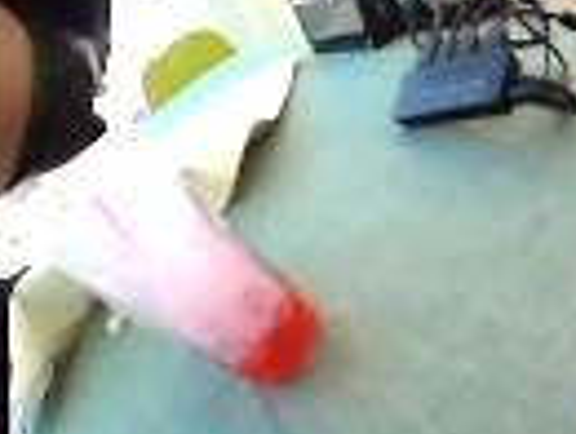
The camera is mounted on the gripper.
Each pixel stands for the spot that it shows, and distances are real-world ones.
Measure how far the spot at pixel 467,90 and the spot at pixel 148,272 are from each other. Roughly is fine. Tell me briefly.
That's roughly 20 centimetres.
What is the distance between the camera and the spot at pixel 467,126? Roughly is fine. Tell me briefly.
Roughly 21 centimetres from the viewpoint.
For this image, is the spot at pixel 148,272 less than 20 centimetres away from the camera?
Yes.
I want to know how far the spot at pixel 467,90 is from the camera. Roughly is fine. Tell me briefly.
I'd say 20 centimetres.
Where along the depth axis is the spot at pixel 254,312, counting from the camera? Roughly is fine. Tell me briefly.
I'd estimate 14 centimetres.
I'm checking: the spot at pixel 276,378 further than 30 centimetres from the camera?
No.
